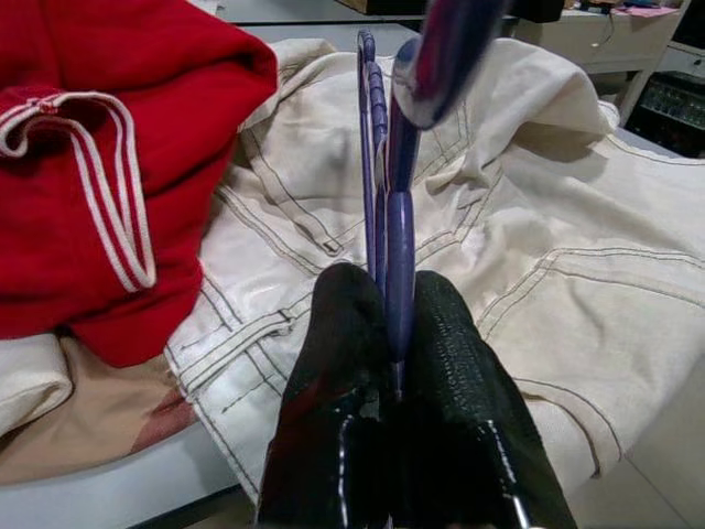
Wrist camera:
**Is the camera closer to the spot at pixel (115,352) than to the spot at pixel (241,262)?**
Yes

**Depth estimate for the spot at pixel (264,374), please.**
6.8 inches

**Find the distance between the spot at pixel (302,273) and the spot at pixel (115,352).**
3.5 inches

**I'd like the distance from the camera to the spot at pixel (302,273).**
8.9 inches

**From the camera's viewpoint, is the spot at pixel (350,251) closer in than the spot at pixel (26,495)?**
No

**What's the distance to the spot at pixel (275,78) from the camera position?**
10.0 inches

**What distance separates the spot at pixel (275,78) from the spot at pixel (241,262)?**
4.2 inches

